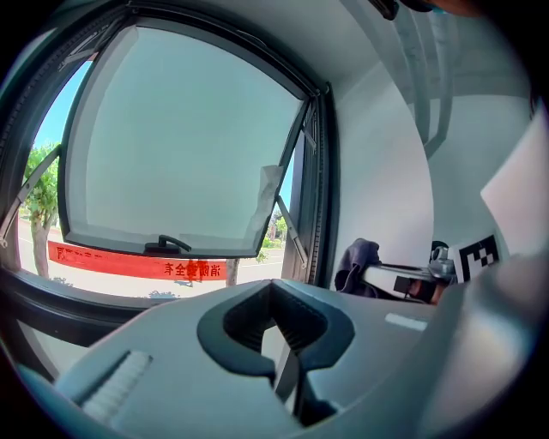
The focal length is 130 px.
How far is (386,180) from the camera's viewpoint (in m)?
0.27

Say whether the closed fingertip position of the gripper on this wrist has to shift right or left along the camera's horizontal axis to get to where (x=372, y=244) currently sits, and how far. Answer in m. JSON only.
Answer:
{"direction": "right", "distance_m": 0.145}

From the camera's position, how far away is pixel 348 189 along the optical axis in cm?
35.3

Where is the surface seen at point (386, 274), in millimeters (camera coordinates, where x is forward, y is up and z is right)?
(126, -74, 147)

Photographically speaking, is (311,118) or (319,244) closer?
(319,244)

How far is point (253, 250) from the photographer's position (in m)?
0.59

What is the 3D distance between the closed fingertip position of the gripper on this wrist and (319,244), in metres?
0.28

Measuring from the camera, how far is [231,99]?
342 millimetres

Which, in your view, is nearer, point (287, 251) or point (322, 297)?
point (322, 297)

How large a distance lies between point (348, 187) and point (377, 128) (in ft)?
0.70

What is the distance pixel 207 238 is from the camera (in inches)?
18.38

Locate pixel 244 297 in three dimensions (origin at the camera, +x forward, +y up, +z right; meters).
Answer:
(0.075, -0.052, -0.018)

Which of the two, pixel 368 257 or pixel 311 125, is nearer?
pixel 368 257

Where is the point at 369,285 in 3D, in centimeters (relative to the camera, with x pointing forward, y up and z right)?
(14.5, -9.6, 13.7)

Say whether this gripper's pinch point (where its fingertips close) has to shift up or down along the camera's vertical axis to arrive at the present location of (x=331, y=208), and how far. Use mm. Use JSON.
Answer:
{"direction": "up", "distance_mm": 80}

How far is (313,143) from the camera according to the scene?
43.2 centimetres

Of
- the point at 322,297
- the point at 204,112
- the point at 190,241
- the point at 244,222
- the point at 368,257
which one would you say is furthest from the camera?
the point at 244,222

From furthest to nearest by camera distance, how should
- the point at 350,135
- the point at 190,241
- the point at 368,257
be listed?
the point at 190,241 > the point at 350,135 > the point at 368,257

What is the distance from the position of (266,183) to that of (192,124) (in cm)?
33.2

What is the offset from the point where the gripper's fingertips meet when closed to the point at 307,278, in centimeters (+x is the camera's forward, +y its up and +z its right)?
(25.0, -12.9, 9.9)

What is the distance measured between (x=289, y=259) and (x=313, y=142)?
46.6 cm

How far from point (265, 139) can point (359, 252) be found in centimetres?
49.2

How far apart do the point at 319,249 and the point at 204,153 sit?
0.46m

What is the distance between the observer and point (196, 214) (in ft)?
1.38

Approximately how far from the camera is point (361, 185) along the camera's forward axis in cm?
32.2

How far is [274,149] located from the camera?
49.8cm

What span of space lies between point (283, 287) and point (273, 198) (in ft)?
1.45
